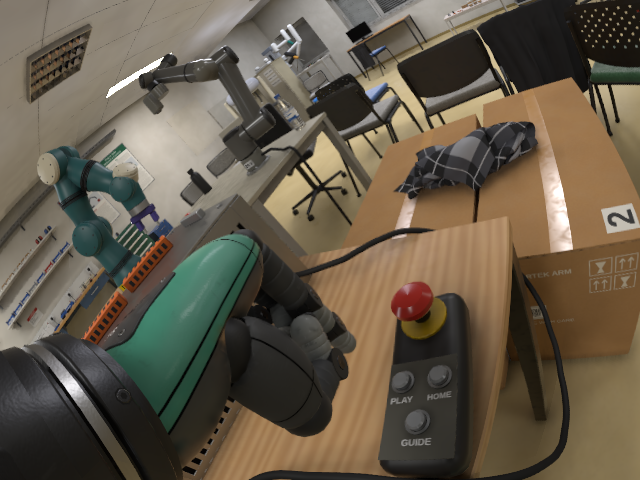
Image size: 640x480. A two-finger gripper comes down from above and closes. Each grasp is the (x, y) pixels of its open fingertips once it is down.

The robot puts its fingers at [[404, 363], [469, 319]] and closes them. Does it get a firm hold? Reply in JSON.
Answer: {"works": false, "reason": "slips"}

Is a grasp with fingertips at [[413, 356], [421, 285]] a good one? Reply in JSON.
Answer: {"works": true}

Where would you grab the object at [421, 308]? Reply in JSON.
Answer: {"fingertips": [[396, 337], [450, 296]]}

